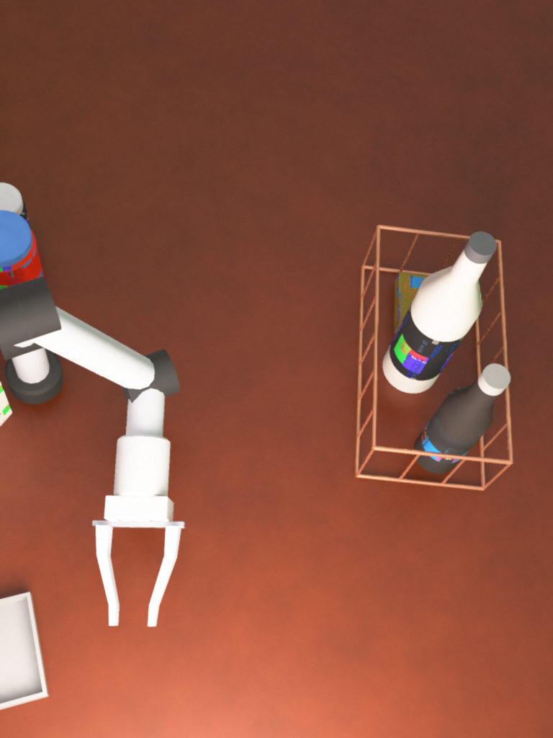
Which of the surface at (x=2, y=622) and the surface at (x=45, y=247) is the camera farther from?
the surface at (x=45, y=247)
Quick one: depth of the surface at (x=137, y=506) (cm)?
93.5 centimetres
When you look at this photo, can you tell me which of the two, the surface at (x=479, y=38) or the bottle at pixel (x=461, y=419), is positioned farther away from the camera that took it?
the surface at (x=479, y=38)
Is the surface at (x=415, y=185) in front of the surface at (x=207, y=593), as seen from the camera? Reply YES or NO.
NO
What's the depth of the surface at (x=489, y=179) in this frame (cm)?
135.3 centimetres
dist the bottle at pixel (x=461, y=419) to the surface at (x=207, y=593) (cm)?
35.8 centimetres
